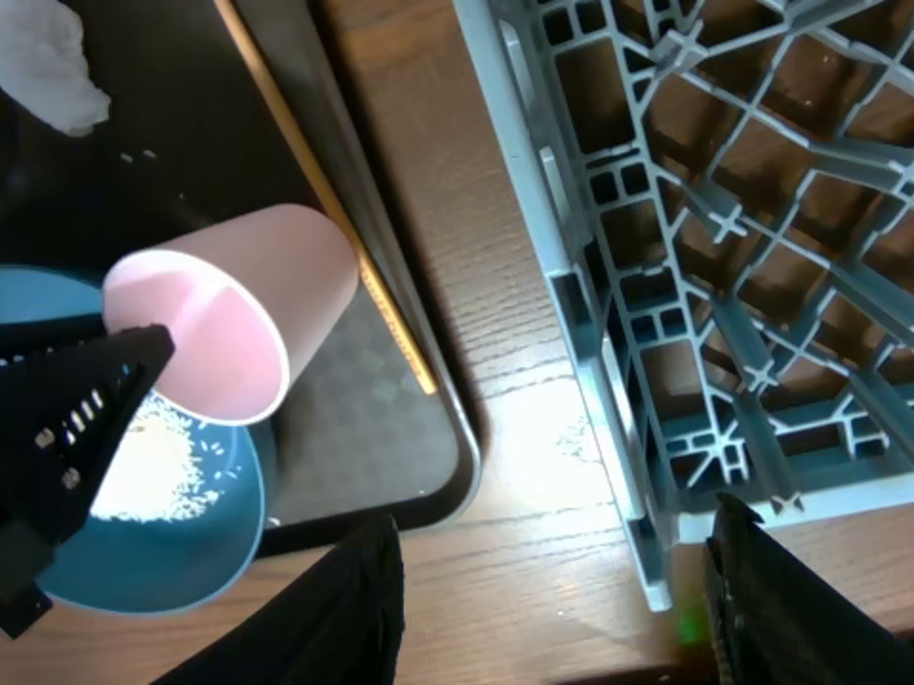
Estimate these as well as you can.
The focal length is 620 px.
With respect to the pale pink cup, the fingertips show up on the right side of the frame.
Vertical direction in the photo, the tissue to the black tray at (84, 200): down.
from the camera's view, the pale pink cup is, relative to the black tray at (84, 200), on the right.
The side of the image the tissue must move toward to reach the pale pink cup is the right.
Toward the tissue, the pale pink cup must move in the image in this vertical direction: up.
